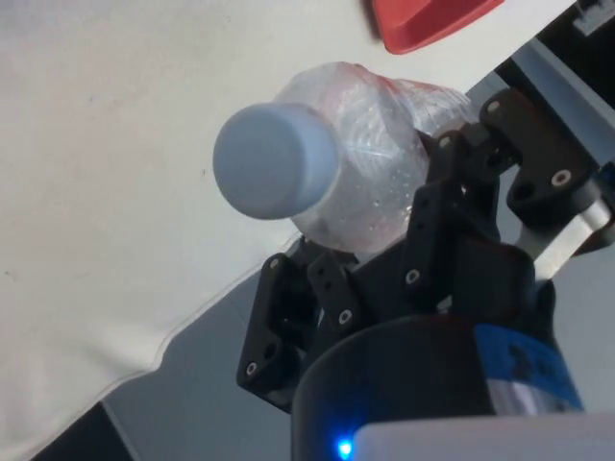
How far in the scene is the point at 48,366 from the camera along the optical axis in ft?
1.944

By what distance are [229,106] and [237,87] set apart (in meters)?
0.018

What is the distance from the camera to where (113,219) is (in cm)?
45.6

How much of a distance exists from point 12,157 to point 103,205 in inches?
3.81

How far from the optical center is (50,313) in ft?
1.678

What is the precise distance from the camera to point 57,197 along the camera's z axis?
0.394 m

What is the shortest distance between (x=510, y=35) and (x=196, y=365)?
1006mm

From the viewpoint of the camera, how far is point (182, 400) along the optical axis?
4.479ft

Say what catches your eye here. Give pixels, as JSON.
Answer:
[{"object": "cap", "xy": [276, 160]}, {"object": "bottle", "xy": [370, 163]}]

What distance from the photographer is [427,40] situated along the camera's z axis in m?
0.493

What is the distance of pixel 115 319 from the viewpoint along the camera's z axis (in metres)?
0.603

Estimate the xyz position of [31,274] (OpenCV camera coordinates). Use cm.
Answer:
(-21.0, 2.5, 44.6)

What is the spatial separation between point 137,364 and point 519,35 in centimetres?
59.0

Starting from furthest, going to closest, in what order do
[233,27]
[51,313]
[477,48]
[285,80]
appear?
[477,48] → [51,313] → [285,80] → [233,27]

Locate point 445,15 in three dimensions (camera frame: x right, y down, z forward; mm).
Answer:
(113, -187, 487)

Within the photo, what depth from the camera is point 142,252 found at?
1.720 ft

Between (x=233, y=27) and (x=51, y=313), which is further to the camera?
(x=51, y=313)

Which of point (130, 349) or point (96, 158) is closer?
point (96, 158)
